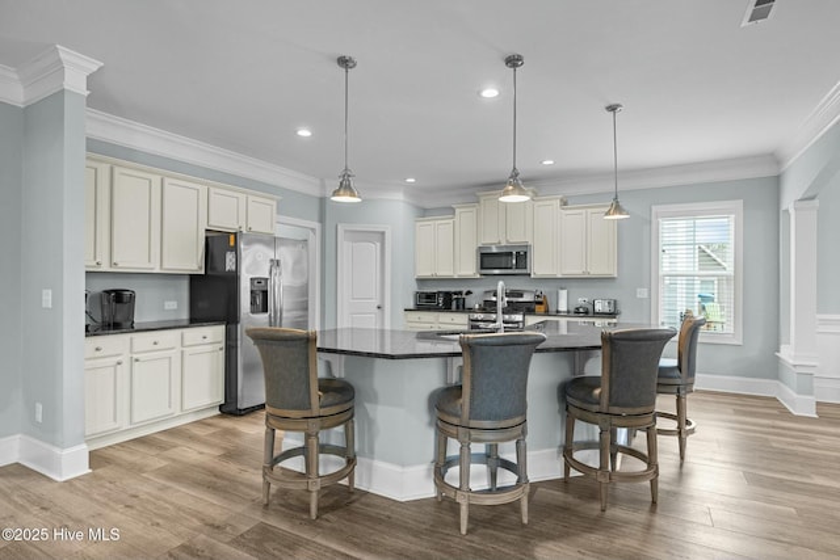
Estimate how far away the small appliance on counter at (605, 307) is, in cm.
573.4
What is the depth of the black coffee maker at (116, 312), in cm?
377.7
